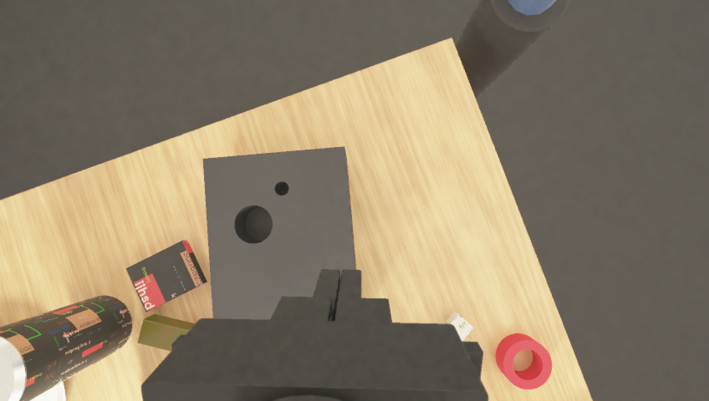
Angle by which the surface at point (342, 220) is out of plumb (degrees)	90
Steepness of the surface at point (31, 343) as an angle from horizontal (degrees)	90
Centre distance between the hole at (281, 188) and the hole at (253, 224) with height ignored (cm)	4.2
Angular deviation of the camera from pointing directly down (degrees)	2
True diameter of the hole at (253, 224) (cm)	3.6
